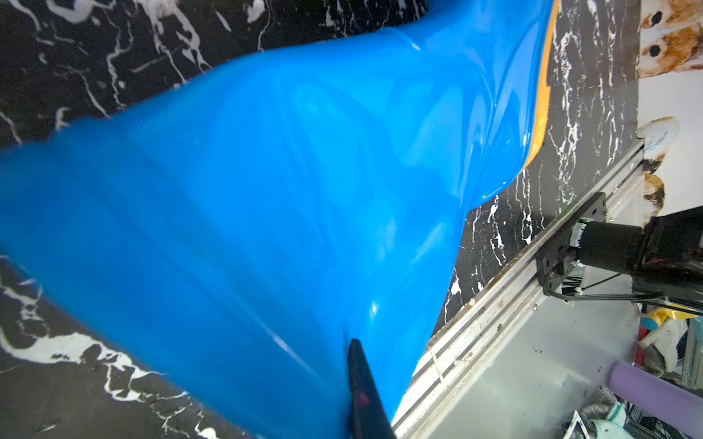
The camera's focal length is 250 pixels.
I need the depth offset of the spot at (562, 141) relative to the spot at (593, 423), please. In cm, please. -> -14.2 centimetres
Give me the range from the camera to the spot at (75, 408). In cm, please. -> 12.8 centimetres
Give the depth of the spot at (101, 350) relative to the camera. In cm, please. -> 13.0 centimetres
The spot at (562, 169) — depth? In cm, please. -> 34.3 centimetres
